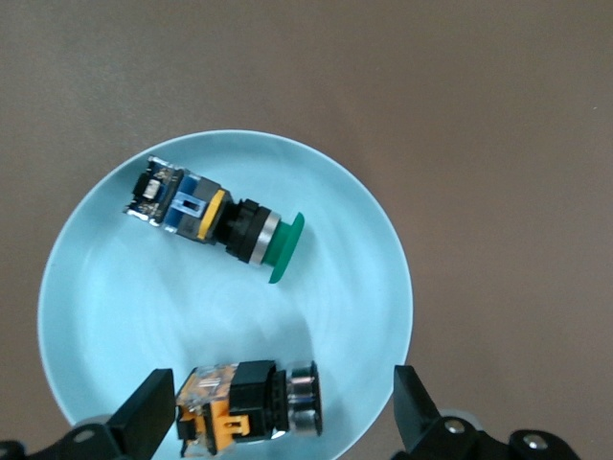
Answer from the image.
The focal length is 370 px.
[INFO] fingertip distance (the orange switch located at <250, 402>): 24 mm.
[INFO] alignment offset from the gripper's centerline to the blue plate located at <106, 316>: 97 mm to the left, then 16 mm up.
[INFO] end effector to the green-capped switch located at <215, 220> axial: 11 mm.
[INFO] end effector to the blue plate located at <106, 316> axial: 31 mm.
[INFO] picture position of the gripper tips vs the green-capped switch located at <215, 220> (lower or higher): Lower.
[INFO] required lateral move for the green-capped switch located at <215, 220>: Left.
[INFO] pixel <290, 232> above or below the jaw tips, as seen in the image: Above.
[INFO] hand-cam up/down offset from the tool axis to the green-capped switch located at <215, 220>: 68 mm up.
